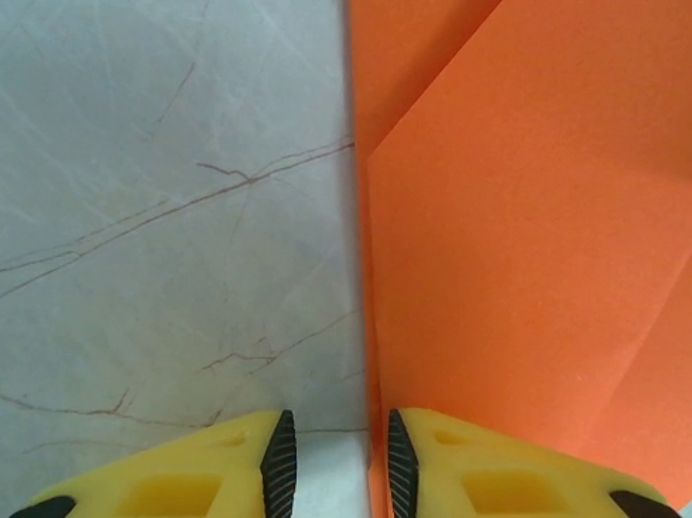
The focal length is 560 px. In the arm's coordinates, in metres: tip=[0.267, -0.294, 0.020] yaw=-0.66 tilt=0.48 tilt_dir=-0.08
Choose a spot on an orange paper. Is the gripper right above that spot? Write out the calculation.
Orange paper: at (574, 55)
Spot straight below the gripper: (331, 424)
Offset right in the picture ≈ 0.043 m
Offset up in the picture ≈ 0.062 m
Picture right, in the arm's axes = (cos(yaw), sin(yaw)) = (cos(-0.66), sin(-0.66)) = (0.790, -0.613)
Picture up, in the arm's axes = (-sin(yaw), cos(yaw)) = (0.613, 0.790)
Move = offset right * picture right + offset up * picture up = 0.043 * (0.790, -0.613) + 0.062 * (0.613, 0.790) = (0.072, 0.023) m
Goal = tip + move = (0.267, -0.294) + (0.072, 0.023) = (0.339, -0.271) m
Distance to move = sqrt(0.072^2 + 0.023^2) = 0.076 m
Lined up (within 0.02 m)? 0.076 >= 0.02, so no
